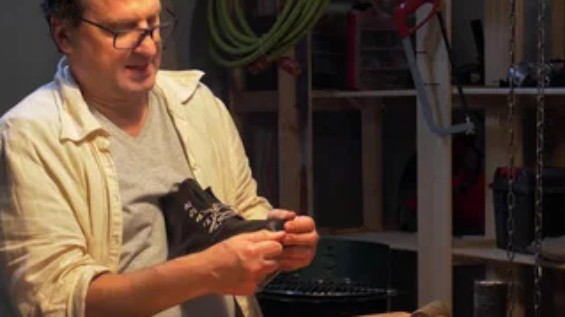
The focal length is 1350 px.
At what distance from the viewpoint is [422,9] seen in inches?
167

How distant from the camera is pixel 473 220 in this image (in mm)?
4762

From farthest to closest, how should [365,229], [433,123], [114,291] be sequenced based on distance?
[365,229]
[433,123]
[114,291]

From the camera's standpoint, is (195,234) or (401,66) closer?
(195,234)

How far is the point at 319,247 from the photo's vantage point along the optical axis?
3.24 metres

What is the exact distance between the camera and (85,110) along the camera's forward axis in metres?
2.58

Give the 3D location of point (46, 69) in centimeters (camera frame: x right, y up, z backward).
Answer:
(-85, 32, -486)

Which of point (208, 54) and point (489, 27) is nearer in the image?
point (489, 27)

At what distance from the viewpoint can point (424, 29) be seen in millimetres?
4251

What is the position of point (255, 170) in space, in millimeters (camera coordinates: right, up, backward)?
(-107, -50, -5428)

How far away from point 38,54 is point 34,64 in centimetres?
4

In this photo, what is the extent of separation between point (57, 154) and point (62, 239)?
0.57 feet

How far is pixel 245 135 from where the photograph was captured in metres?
5.41

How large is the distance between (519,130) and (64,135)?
242 centimetres

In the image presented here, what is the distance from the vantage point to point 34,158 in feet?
8.13

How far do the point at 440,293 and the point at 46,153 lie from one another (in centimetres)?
214

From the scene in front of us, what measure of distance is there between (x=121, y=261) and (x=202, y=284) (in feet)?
0.85

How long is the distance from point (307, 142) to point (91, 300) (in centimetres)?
272

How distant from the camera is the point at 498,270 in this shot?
4393mm

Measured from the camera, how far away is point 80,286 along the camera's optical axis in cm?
237

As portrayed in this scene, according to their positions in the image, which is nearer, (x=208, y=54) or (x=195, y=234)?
(x=195, y=234)

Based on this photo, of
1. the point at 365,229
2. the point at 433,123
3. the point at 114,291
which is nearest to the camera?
the point at 114,291

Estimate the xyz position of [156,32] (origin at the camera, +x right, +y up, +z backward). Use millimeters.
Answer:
(-243, 243, -2622)
